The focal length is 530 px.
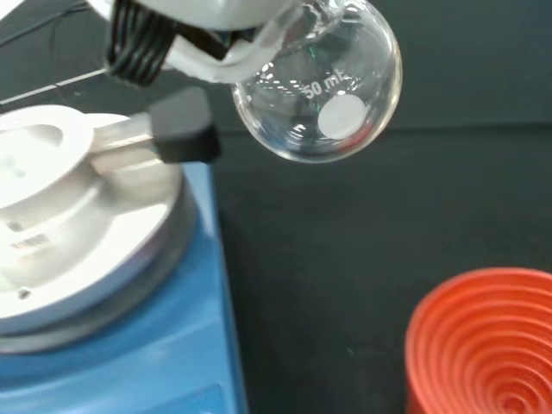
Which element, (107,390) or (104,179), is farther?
(104,179)

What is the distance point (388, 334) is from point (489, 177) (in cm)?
14.3

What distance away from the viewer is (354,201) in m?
0.363

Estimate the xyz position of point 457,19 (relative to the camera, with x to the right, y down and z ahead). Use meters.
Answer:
(0.177, -0.187, 0.527)

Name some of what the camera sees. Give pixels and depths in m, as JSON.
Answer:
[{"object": "red stand", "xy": [482, 346], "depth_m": 0.243}, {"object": "plate", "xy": [70, 216], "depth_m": 0.240}]

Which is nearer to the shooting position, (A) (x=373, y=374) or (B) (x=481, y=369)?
(B) (x=481, y=369)

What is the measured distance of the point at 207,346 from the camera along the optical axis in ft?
0.749

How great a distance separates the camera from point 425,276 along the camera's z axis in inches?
12.19

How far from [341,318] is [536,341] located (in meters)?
0.099

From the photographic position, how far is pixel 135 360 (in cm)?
22.9

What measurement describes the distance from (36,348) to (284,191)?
0.652ft

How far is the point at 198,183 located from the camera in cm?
31.3

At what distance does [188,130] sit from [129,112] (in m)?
0.275

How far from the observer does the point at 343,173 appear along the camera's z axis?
385 mm

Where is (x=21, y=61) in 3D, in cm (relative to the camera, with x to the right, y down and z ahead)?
(-29.4, -16.8, 61.0)

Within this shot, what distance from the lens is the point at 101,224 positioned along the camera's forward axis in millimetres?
244

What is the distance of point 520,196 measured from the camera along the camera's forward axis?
1.128 ft

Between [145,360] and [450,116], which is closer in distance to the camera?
[145,360]
